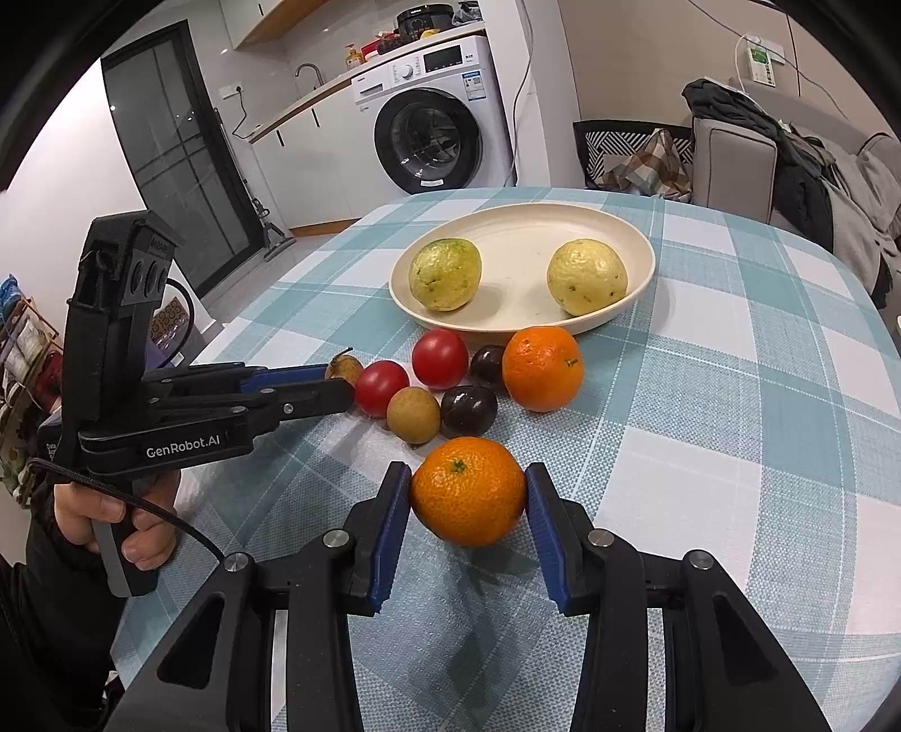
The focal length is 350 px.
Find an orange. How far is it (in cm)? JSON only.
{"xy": [467, 491], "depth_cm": 10.4}
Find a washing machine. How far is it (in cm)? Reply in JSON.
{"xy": [433, 107], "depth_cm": 90.6}
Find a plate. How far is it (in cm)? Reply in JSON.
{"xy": [517, 237], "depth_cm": 29.0}
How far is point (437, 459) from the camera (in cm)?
11.4
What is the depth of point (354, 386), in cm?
18.5
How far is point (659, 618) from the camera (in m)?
0.092
